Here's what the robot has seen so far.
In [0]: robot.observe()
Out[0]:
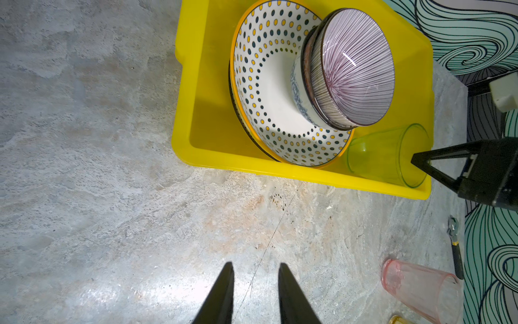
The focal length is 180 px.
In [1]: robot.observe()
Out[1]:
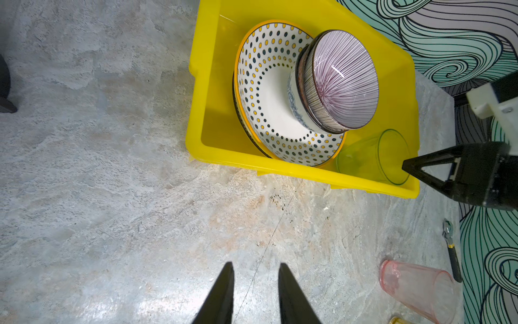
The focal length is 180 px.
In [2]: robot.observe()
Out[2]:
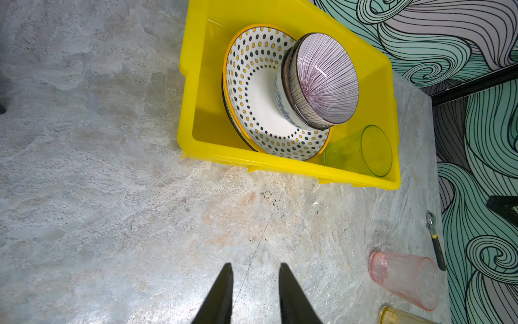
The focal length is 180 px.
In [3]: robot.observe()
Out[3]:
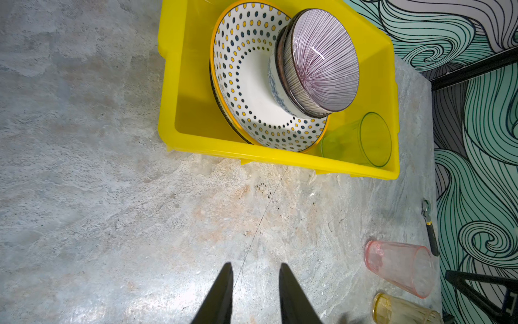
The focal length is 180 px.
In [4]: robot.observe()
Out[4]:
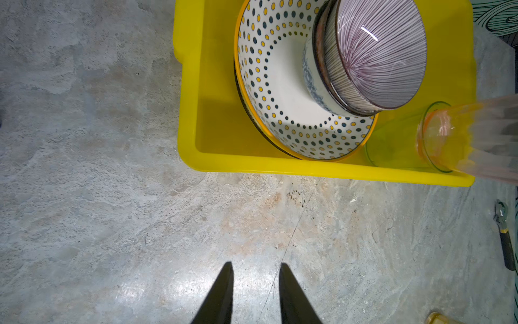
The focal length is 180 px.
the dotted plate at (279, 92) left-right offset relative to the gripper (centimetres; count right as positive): +3.3
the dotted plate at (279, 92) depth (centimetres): 21.9
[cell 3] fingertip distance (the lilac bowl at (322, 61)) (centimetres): 26.6
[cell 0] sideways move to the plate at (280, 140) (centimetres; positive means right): +3.6
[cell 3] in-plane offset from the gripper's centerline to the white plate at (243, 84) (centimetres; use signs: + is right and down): [-1.2, -7.0]
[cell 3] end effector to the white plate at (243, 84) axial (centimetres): 21.3
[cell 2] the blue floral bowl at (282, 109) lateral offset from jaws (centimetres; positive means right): +4.2
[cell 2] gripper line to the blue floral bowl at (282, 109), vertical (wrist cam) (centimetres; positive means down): -4.0
